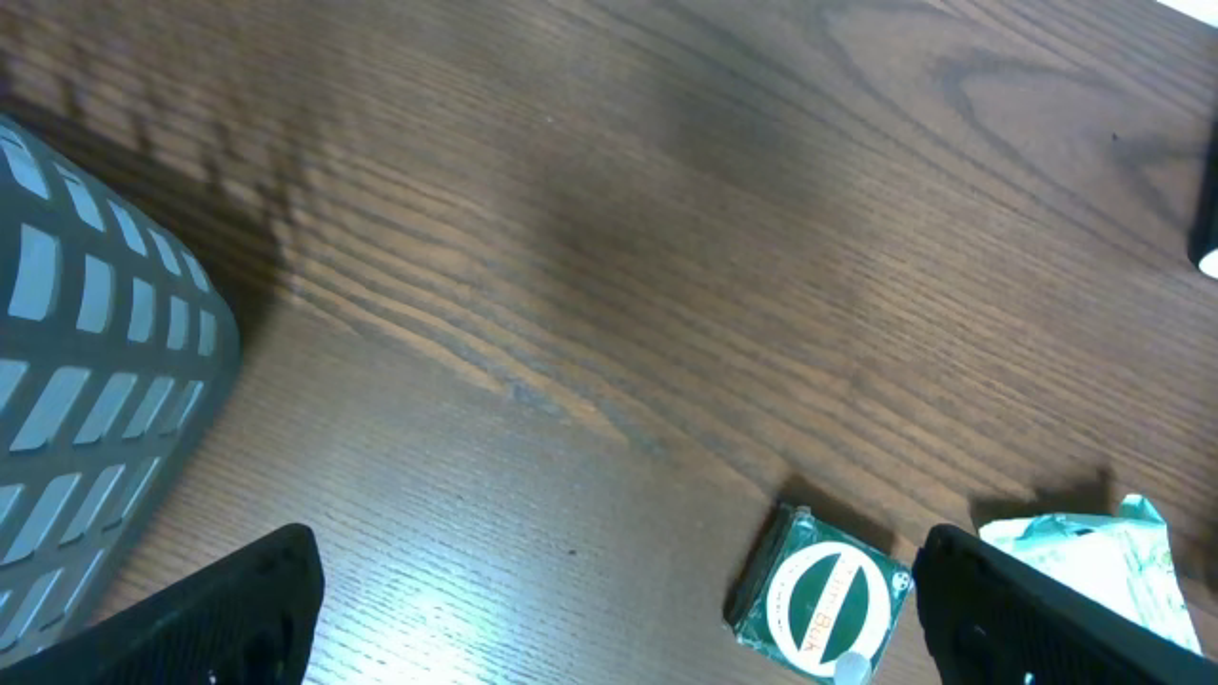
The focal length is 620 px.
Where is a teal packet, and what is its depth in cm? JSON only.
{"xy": [819, 598], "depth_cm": 26.7}
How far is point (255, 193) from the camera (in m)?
0.294
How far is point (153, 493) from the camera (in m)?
0.256
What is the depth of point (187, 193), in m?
0.291
